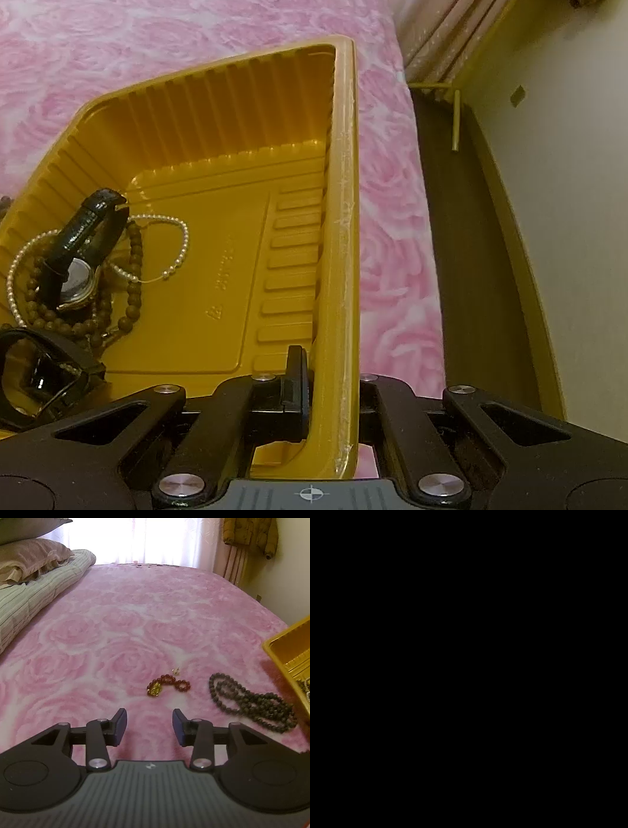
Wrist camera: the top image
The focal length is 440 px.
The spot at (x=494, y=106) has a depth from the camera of 185.5 cm.
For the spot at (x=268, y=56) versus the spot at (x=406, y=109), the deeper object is the spot at (x=406, y=109).
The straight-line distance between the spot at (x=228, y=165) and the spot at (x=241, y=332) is 13.8 cm.
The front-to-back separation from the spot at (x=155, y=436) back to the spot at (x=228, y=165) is 23.0 cm.
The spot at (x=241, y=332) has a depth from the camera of 20.5 cm.
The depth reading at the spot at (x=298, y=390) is 9.9 cm.
